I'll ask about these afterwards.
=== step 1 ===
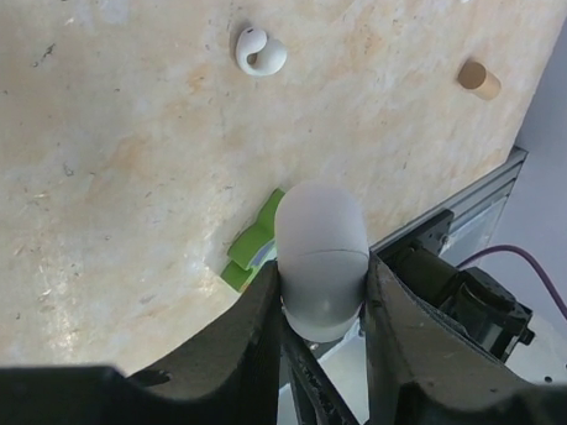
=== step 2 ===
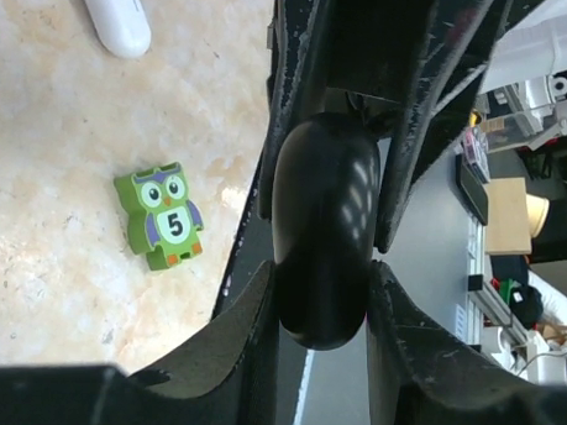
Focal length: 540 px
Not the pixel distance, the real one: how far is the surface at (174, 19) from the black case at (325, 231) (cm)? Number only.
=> 38.6
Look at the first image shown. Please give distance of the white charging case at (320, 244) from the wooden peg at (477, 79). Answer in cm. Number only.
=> 37.7
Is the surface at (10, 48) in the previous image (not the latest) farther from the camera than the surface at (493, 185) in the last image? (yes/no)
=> No.
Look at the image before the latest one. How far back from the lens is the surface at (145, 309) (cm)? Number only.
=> 31.9
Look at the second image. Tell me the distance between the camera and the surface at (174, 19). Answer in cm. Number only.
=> 44.9
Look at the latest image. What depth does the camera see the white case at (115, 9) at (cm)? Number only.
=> 37.3
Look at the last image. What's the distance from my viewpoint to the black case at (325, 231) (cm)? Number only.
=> 11.4
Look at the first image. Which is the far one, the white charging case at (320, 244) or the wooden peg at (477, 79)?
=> wooden peg
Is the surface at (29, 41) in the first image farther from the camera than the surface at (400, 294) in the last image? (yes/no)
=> Yes.
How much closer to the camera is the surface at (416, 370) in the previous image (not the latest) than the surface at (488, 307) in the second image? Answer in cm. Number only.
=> 82.7
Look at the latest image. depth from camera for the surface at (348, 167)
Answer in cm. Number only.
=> 11.3
